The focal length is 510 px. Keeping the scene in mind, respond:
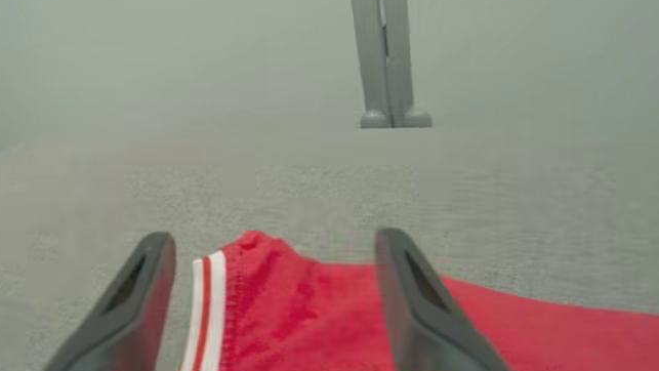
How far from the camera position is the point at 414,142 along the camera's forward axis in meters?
0.409

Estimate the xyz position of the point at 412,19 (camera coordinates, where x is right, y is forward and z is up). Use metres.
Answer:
(0.109, 0.720, 0.223)

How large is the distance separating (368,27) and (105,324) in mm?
714

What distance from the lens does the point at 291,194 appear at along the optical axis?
14.25 inches

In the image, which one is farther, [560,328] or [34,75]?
[34,75]

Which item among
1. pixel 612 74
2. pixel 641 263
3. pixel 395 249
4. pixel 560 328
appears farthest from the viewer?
pixel 612 74

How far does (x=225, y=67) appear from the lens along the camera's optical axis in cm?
83.5

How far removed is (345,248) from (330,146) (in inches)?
5.66

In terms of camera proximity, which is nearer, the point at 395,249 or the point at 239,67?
the point at 395,249

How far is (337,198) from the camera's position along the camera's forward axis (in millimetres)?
348

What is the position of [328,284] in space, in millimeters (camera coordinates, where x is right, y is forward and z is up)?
(-1, 233, -46)

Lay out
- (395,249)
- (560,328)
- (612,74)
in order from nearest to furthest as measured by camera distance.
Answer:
(395,249)
(560,328)
(612,74)

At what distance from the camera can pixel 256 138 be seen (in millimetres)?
457

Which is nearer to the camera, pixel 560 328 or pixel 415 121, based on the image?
pixel 560 328

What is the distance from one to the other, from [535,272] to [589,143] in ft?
0.476

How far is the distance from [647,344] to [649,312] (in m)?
0.027

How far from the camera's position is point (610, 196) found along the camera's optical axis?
1.034 feet

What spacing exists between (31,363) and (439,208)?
25.4 cm

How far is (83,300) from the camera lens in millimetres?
293

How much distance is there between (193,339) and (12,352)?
0.141 meters

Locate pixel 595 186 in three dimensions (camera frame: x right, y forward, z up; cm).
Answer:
(15.6, 32.6, -0.1)

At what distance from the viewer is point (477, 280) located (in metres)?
0.266

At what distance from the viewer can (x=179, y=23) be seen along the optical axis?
32.00 inches
